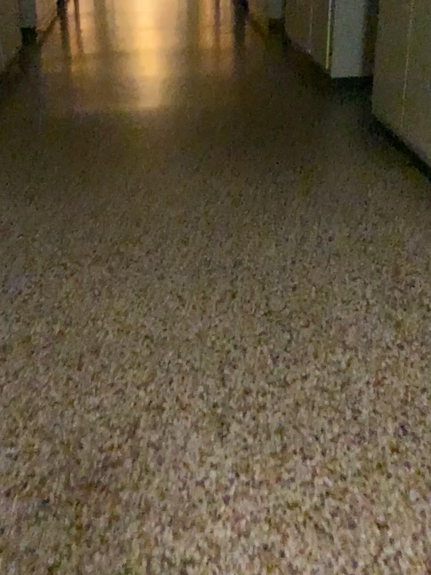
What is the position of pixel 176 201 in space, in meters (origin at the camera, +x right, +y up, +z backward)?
(-0.20, 0.43, -3.98)

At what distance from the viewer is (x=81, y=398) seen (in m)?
2.46

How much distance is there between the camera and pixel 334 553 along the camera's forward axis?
1.88m

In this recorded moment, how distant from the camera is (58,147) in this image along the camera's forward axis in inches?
190

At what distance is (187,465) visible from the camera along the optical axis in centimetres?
217

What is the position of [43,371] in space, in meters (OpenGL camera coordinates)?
(-0.55, -0.27, -2.60)

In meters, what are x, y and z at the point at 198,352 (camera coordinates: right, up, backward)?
(-0.06, -0.21, -2.70)

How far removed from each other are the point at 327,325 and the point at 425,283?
51 centimetres

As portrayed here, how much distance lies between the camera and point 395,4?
431 centimetres

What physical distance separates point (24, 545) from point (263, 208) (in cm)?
229

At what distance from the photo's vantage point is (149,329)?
9.32ft

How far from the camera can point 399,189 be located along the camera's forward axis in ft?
13.3

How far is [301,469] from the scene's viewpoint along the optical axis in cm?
215

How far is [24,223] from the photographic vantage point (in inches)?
147

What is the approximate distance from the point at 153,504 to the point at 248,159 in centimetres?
284
